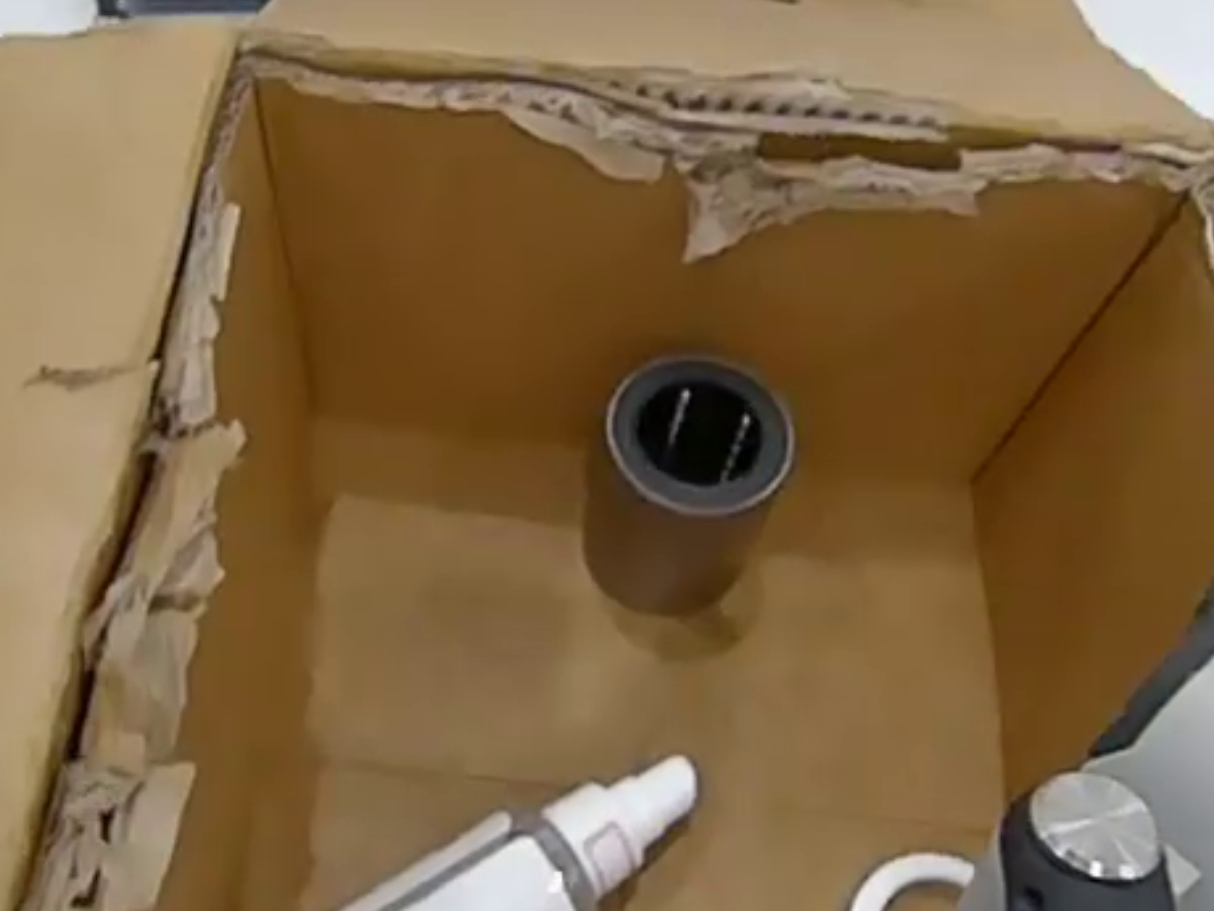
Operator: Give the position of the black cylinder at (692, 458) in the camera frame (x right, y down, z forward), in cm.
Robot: (4.7, -0.1, 36.6)
